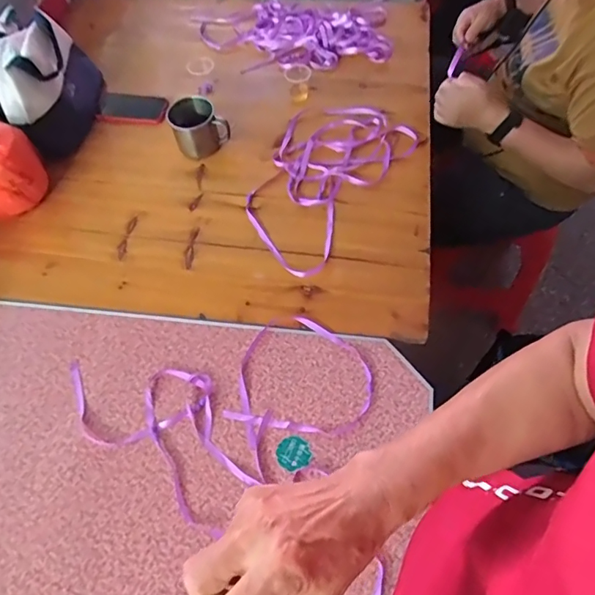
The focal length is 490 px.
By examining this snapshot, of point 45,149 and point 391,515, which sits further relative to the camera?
point 45,149

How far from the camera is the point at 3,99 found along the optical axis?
32.22 inches

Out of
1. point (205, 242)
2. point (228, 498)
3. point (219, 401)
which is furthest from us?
point (205, 242)

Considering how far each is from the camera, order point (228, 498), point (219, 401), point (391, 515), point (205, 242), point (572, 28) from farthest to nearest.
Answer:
1. point (572, 28)
2. point (205, 242)
3. point (219, 401)
4. point (228, 498)
5. point (391, 515)

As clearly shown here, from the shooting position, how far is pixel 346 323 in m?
0.748

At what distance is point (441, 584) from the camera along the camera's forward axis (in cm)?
38.8

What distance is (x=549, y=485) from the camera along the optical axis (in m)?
0.377

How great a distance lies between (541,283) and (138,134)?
4.141 ft

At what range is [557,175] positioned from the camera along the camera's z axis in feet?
2.865

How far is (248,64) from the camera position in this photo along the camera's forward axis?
1045 mm

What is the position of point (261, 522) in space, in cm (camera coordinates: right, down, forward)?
(-2.1, 13.2, 28.8)

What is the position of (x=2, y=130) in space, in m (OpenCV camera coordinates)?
(-0.473, -0.267, 0.789)

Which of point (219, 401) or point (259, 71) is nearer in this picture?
point (219, 401)

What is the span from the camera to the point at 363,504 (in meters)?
0.310

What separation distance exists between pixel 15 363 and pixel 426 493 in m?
0.646

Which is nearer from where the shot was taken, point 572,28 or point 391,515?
point 391,515

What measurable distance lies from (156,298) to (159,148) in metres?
0.319

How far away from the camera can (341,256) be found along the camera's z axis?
2.611 ft

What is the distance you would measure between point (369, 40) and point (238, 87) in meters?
0.299

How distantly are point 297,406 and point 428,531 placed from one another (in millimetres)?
267

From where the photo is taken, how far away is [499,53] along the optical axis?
1564 mm

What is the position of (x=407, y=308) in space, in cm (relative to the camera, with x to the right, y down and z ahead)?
(16.5, 1.7, 74.0)

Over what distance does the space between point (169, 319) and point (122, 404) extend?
0.465 feet
